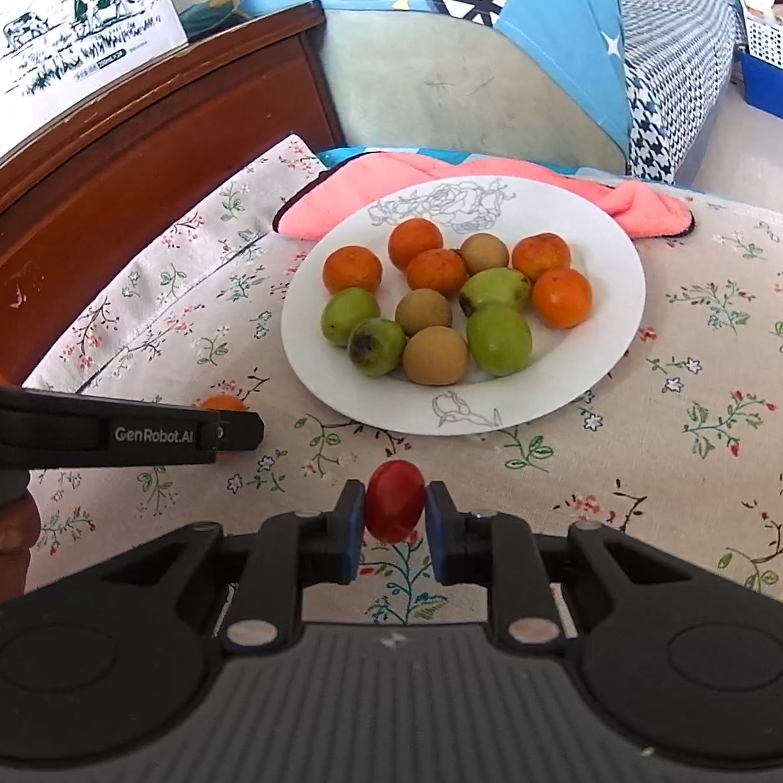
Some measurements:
the green fruit located at x=500, y=340 breadth - 0.028 meters.
the white plate vs the green fruit located at x=500, y=340 nearer - The green fruit.
the floral cloth camera range - 0.172 meters.
